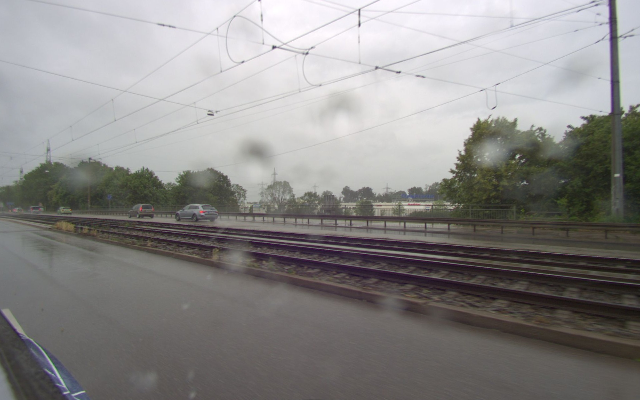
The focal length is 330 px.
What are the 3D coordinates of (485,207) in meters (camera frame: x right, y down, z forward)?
(12.19, 0.63, 23.77)

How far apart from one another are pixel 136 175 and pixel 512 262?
77.3 meters

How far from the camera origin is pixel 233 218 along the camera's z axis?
31.3m

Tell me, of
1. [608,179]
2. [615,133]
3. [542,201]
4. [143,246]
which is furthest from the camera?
[542,201]

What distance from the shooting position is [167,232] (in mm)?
17750

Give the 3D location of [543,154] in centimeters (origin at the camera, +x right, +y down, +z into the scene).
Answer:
(1529, -291, 2223)

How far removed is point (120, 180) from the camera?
72.3 meters

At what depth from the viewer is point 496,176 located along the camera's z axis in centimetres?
2246

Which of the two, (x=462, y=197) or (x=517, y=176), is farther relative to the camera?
(x=462, y=197)

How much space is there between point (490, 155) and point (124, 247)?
23.5 meters

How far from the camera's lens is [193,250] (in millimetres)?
10074

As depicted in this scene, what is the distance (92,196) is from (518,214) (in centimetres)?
8281

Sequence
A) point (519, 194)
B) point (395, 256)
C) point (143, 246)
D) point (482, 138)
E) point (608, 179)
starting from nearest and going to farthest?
point (395, 256) → point (143, 246) → point (608, 179) → point (519, 194) → point (482, 138)

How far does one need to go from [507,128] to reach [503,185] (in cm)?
563

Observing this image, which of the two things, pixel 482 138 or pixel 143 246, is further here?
pixel 482 138

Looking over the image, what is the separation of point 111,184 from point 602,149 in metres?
80.5

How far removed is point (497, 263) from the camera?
24.4ft

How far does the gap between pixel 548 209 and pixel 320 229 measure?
582 inches

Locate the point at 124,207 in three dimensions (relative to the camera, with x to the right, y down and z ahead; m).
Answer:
(-37.35, 1.57, 65.21)

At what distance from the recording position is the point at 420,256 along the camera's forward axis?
858cm

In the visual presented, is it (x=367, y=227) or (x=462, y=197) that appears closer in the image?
(x=367, y=227)

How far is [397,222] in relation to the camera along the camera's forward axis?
66.3ft

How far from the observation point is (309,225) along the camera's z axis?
20.7 m
